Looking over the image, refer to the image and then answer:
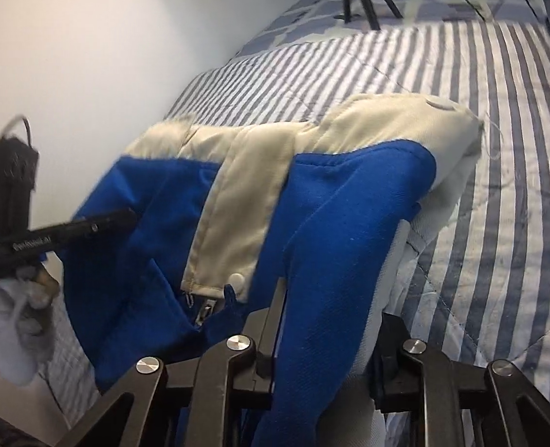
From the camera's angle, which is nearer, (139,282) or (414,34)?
(139,282)

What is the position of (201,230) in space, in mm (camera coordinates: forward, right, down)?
(191, -48, 5)

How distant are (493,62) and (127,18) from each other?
646mm

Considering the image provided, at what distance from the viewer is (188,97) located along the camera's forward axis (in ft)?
1.88

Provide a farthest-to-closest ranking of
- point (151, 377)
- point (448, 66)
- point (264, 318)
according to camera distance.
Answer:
point (448, 66) > point (264, 318) > point (151, 377)

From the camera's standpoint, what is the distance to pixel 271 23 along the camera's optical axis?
2.327ft

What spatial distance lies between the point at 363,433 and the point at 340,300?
4.6cm

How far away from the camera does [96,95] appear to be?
1.406 ft

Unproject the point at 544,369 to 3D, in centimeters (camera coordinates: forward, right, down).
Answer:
(11.5, 16.7, 10.1)

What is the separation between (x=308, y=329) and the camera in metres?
0.08

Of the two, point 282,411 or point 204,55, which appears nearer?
point 282,411

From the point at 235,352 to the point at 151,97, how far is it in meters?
0.58

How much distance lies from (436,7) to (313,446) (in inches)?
32.48

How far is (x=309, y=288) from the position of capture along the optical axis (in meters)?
0.09

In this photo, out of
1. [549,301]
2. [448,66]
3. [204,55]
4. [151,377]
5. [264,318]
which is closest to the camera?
[151,377]

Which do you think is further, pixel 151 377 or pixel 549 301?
pixel 549 301

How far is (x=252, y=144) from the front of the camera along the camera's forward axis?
17.7cm

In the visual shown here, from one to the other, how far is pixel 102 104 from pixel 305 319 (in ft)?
1.77

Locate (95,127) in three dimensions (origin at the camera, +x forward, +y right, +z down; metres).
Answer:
(0.444, -0.328, -0.160)

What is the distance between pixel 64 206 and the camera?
443mm

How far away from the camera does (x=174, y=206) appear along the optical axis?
203mm

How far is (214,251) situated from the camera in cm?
19.1
